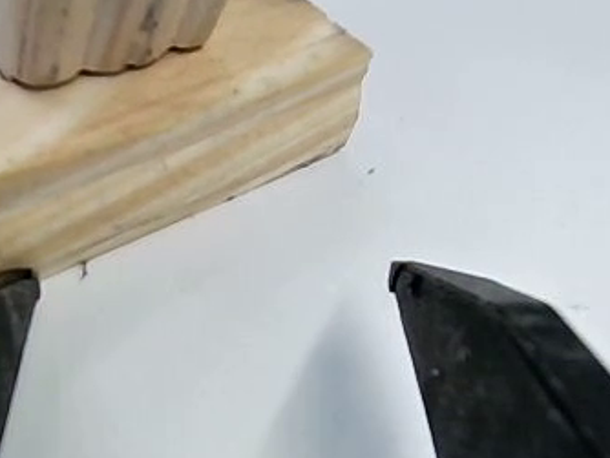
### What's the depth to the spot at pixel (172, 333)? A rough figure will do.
about 11 cm

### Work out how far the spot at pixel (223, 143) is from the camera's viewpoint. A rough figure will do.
about 12 cm

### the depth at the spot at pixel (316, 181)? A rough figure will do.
about 15 cm

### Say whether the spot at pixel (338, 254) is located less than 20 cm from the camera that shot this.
yes

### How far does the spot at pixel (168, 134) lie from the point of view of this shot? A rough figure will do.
about 10 cm

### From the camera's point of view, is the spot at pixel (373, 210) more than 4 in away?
yes

